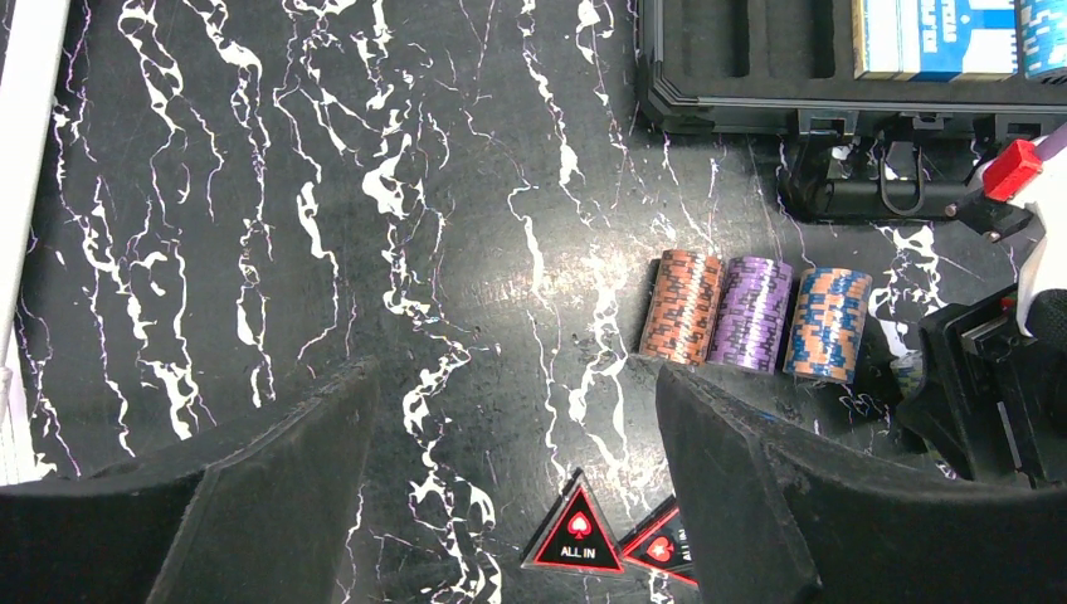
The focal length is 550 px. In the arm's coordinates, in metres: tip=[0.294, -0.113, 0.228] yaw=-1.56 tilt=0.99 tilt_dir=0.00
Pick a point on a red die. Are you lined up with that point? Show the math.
Red die: pixel (1013, 169)
Where the gripper would land if lowered straight down: (511, 370)
Gap right in the image ≈ 0.207 m
Gap up in the image ≈ 0.084 m
Image right, in the arm's axes = (cos(yaw), sin(yaw)) = (cos(-1.56), sin(-1.56)) = (0.011, -1.000)
Image up, in the arm's axes = (-sin(yaw), cos(yaw)) = (1.000, 0.011)
Move = gap right * image right + gap up * image up = 0.207 * (0.011, -1.000) + 0.084 * (1.000, 0.011) = (0.086, -0.206) m
Target = tip + move = (0.294, -0.113) + (0.086, -0.206) = (0.380, -0.319) m
Length of the move = sqrt(0.086^2 + (-0.206)^2) = 0.223 m
Lined up (within 0.02 m)? 0.223 >= 0.02, so no
